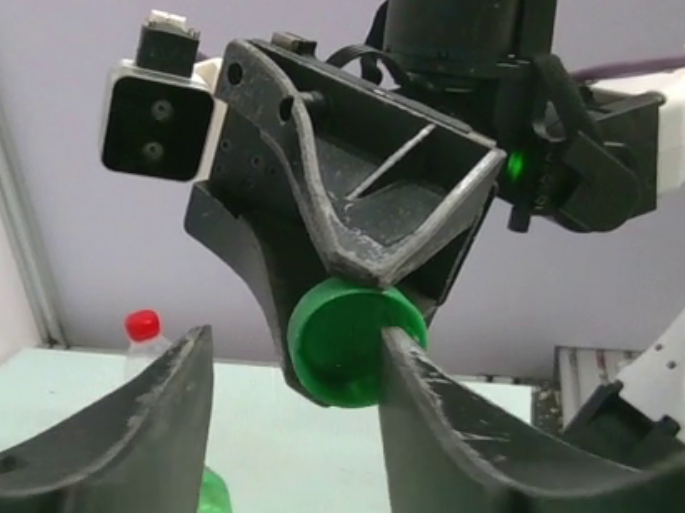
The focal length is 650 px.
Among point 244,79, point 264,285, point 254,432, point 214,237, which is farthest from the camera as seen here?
point 254,432

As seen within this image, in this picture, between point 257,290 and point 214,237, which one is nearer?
point 257,290

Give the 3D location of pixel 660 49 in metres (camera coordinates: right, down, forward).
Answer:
(0.307, -0.201, 0.648)

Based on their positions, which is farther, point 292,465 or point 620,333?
point 620,333

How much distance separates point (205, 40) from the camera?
745 mm

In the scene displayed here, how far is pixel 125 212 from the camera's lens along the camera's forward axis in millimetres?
865

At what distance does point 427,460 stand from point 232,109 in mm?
175

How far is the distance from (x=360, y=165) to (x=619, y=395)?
13.48 inches

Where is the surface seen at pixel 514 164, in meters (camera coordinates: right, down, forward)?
(0.079, -0.042, 0.305)

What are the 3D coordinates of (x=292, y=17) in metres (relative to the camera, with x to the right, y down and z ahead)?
(-0.056, -0.262, 0.714)

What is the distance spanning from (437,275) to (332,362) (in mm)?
79

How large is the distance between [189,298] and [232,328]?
7.4cm

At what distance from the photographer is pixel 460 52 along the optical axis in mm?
271

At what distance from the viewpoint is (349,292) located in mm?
146

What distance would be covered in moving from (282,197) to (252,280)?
1.58 inches

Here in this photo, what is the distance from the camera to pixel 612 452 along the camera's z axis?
0.439 meters

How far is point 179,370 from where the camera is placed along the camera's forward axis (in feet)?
0.389

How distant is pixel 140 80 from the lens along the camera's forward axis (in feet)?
0.830

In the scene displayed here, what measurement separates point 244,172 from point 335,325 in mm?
115

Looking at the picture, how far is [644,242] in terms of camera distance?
72.9 cm

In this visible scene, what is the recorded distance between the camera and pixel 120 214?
86.9 centimetres

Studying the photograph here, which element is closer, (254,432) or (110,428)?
(110,428)

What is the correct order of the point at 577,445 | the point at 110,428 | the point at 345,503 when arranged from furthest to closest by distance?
1. the point at 345,503
2. the point at 577,445
3. the point at 110,428
